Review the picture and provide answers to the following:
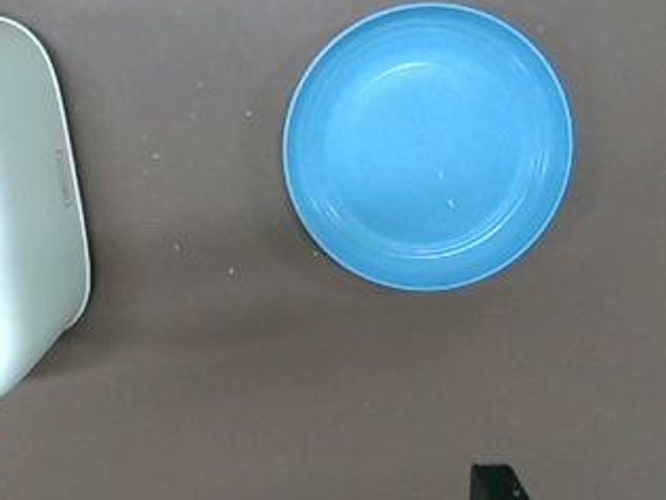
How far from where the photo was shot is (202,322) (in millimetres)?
604

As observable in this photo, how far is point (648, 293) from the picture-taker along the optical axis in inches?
24.31

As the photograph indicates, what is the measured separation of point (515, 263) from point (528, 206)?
0.05 meters

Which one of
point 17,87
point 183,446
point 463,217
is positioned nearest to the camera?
point 17,87

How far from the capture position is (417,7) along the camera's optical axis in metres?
0.53

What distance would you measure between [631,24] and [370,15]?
18.3 cm

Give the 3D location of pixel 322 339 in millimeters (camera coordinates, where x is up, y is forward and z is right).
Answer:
(-65, 612, -9)

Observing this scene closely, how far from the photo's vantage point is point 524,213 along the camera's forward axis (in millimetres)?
584

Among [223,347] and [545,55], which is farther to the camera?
[223,347]

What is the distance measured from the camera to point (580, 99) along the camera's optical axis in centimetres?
58.1

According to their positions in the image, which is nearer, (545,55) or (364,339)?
(545,55)

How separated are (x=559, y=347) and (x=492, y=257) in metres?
0.09

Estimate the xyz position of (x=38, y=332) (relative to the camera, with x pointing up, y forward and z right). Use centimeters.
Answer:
(-4.8, 47.0, -17.2)

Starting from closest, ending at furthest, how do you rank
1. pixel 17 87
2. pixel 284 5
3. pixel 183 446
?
pixel 17 87 < pixel 284 5 < pixel 183 446

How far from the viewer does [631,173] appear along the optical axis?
59.5 cm

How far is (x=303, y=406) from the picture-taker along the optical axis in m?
0.62

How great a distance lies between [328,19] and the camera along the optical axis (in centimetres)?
55.6

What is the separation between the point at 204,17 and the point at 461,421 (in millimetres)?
353

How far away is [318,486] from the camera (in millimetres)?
640

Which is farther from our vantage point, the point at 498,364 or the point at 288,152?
the point at 498,364

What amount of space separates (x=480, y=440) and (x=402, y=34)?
0.31m

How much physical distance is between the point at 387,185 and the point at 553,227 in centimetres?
12.6

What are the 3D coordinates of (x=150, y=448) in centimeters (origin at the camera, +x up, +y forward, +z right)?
(-15.0, 62.6, -13.9)
